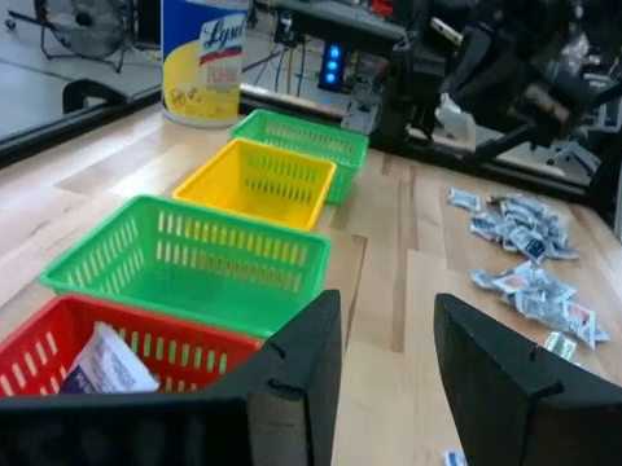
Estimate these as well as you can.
1. The yellow bin at column 266, row 183: how far in front of the fingers, along the direction the hand points in cm? Digits only.
36.0
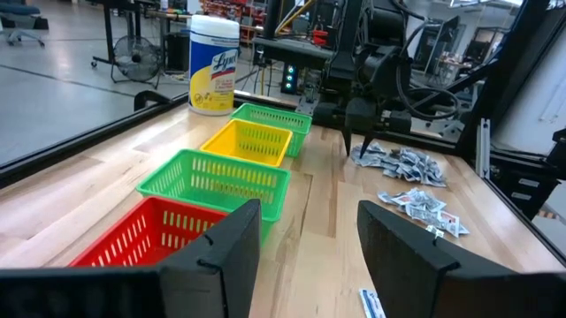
2. The yellow bin at column 252, row 141: how far in front of the fingers, along the direction the hand points in cm? Digits only.
38.4
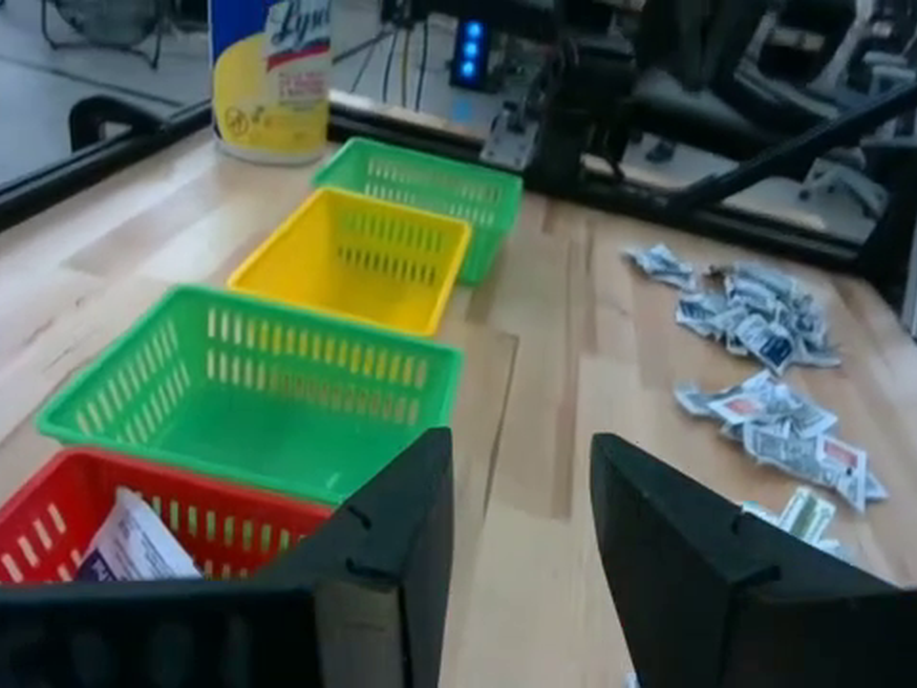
3. The yellow bin at column 360, row 260: how far in front of the fingers, along the direction the hand points in cm? Digits only.
35.7
